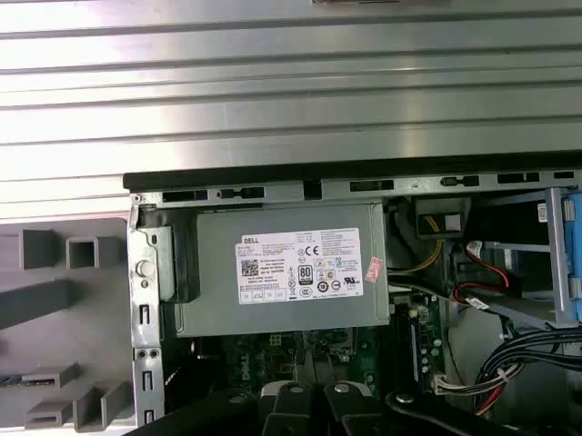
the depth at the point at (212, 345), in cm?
31.7 cm
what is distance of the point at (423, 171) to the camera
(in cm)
21.8 cm
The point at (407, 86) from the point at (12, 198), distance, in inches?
17.4 in
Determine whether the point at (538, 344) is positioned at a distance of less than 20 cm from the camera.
nope
